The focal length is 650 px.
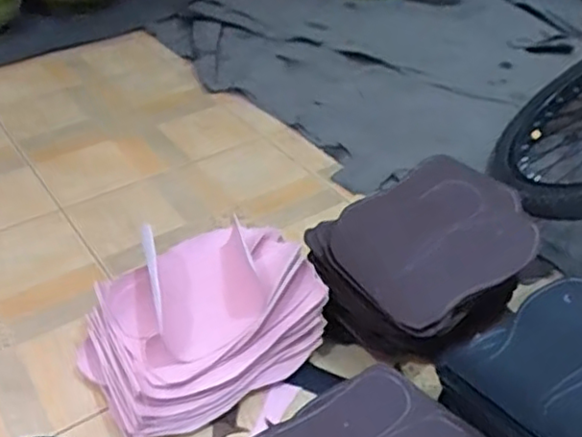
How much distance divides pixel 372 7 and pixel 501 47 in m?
0.329

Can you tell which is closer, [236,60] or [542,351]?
[542,351]

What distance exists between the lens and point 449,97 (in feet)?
4.383

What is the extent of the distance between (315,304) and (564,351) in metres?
0.277

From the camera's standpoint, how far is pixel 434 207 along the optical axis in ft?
2.870

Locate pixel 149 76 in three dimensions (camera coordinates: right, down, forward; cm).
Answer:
(-30.5, -30.7, 138.3)

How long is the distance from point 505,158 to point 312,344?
20.67 inches

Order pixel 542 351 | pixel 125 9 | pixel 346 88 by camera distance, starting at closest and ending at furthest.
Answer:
pixel 542 351
pixel 346 88
pixel 125 9

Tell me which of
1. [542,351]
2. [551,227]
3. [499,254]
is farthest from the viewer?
[551,227]

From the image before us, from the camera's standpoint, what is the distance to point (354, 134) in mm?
1279

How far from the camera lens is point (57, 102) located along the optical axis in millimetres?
1311

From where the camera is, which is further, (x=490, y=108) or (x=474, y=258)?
(x=490, y=108)

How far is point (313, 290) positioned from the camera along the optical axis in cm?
76.8

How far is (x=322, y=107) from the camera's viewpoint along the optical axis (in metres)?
1.267

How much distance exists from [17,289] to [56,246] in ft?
0.299

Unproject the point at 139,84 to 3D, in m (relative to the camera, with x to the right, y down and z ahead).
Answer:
(-0.322, -0.286, 1.366)

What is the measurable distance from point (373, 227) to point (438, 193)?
112 mm

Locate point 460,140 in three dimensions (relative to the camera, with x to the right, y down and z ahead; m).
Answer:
(0.338, -0.155, 1.304)

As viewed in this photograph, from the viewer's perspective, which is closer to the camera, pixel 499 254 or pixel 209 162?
pixel 499 254

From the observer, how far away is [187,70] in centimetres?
136.8

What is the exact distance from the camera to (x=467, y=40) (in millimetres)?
1614

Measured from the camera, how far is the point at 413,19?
1.629 meters

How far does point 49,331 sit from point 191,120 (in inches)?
21.67
